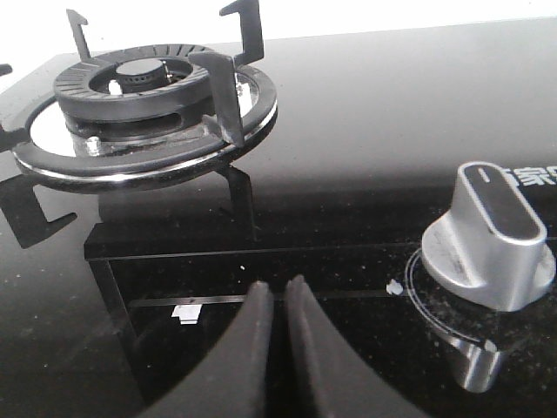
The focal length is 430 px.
Is the pointing axis of your fingers within 2.7 centimetres of the silver knob seen at 487,236? no
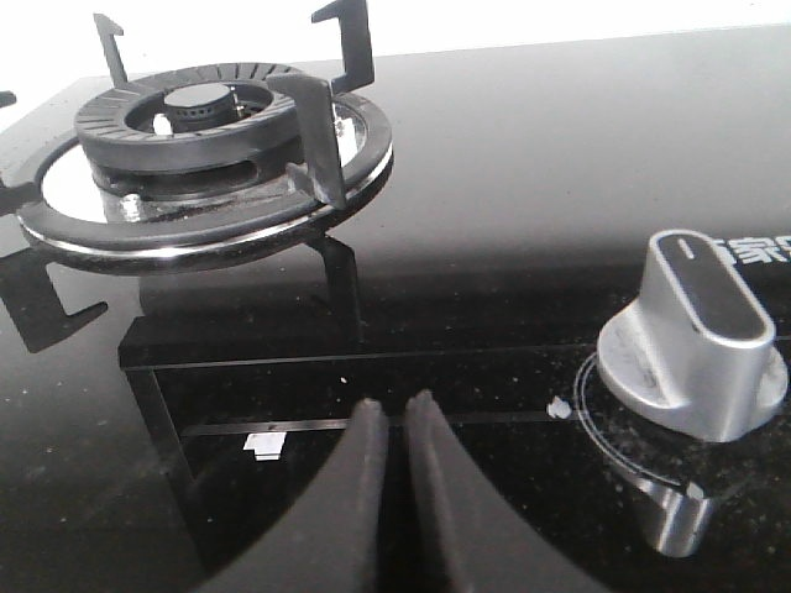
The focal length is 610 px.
Is the pointing axis of your fingers within 3 centimetres of the silver knob seen at 698,340? no
